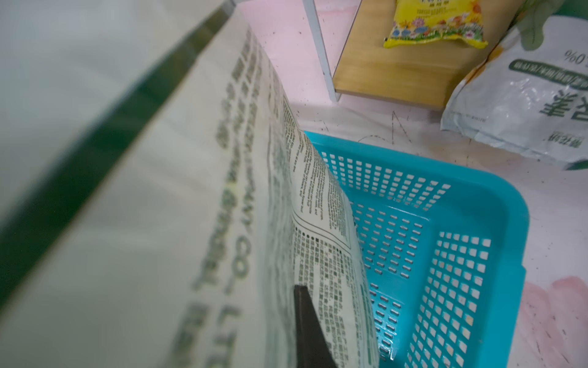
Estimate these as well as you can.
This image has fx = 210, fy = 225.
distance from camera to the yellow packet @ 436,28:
0.251 m.
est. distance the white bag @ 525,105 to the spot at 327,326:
0.286 m.
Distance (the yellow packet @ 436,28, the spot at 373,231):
0.251 m.
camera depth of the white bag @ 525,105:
0.211 m.
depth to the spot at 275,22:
0.445 m.
